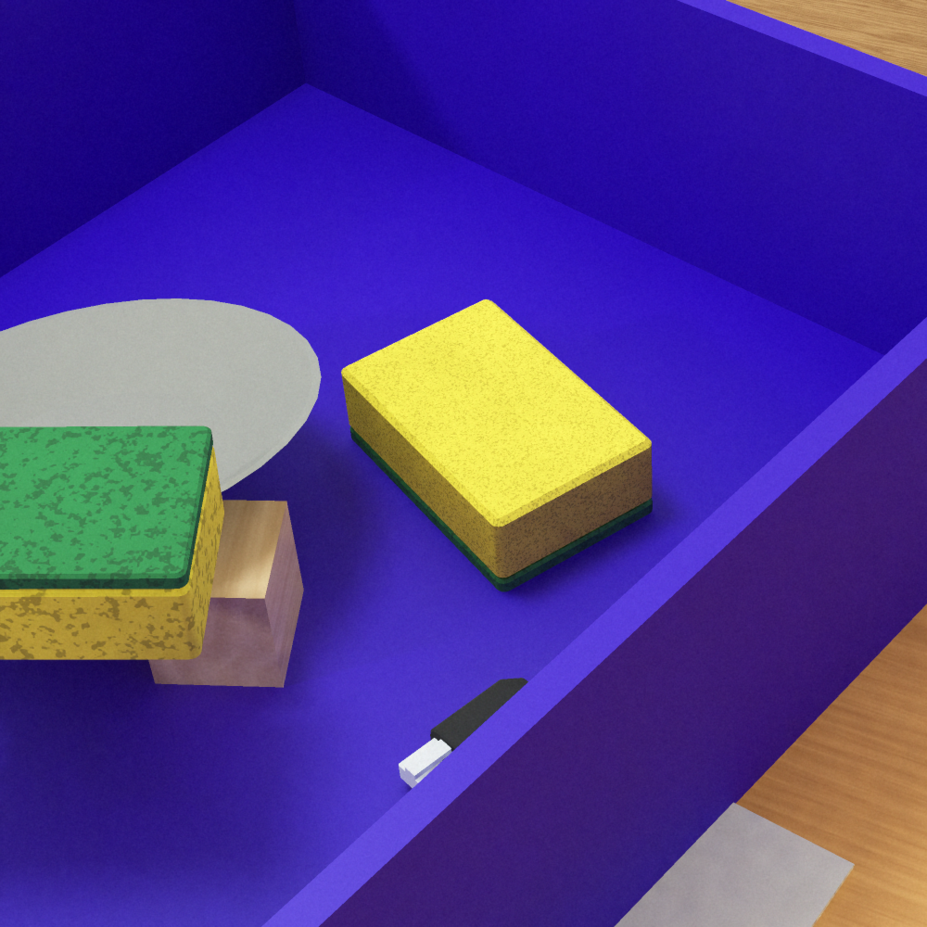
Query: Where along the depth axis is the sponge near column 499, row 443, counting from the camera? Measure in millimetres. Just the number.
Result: 683
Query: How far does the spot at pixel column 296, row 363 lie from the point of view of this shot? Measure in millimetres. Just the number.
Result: 687
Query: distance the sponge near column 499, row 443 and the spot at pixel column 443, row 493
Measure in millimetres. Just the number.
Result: 25
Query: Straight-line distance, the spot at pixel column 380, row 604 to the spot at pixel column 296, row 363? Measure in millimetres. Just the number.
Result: 87
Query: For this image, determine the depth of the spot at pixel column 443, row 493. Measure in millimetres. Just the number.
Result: 684
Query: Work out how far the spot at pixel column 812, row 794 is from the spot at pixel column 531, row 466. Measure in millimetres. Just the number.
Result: 143
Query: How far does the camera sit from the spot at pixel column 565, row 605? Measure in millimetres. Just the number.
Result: 674
